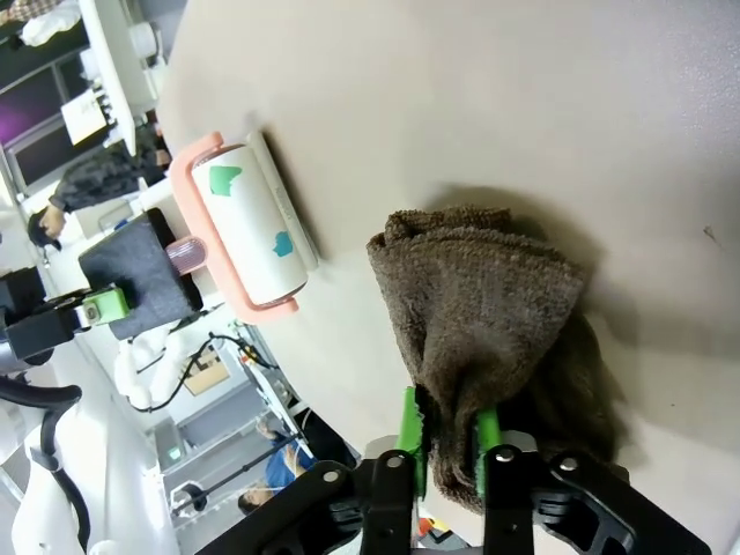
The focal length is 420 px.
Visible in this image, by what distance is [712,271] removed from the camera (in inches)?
3.19

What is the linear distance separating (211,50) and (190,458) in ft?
18.732

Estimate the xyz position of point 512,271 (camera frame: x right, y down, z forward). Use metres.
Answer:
(0.040, -0.005, 0.109)

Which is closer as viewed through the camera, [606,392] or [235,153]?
[606,392]

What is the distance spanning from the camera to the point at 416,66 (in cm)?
13.3

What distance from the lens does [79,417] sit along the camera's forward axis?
3.250m

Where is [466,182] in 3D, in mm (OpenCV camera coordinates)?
(37, -39, 145)

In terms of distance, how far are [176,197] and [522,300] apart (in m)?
0.232

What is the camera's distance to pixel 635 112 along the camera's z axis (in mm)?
81

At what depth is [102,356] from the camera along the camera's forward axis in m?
4.566

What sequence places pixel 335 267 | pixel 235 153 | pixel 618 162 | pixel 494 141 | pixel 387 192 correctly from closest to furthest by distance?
pixel 618 162 → pixel 494 141 → pixel 387 192 → pixel 235 153 → pixel 335 267

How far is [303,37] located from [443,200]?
10.5 centimetres

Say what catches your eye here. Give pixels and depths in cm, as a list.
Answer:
- brown cloth (485,311): 11.6 cm

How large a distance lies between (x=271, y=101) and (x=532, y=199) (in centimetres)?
18.2

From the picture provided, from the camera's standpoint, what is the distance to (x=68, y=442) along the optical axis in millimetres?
2753

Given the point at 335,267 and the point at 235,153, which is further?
the point at 335,267

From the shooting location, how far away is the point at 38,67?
11.913 feet

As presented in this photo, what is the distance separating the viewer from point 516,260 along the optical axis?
0.356 ft
